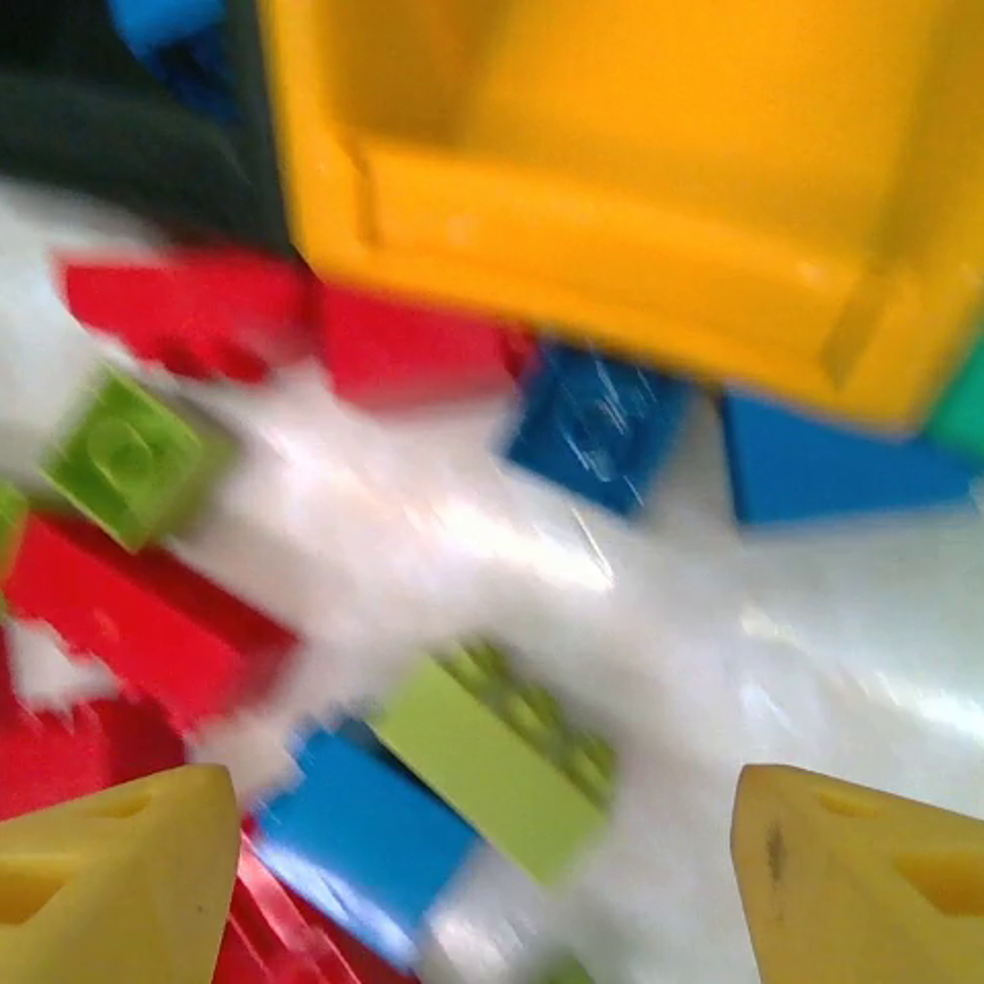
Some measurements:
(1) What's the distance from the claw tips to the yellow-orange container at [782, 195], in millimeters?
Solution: 145 mm
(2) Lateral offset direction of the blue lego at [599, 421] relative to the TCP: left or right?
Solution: right
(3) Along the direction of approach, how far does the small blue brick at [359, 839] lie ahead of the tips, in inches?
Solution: 1.8 in
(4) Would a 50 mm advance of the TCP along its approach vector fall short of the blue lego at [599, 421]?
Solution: yes
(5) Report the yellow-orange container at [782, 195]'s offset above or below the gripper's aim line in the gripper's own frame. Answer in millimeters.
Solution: 56 mm up
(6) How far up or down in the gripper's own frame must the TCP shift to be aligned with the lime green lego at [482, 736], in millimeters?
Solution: 37 mm down
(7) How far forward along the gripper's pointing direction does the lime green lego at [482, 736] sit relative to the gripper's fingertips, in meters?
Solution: 0.052 m
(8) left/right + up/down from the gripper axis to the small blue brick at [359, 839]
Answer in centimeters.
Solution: 2.4 cm left, then 5.8 cm down
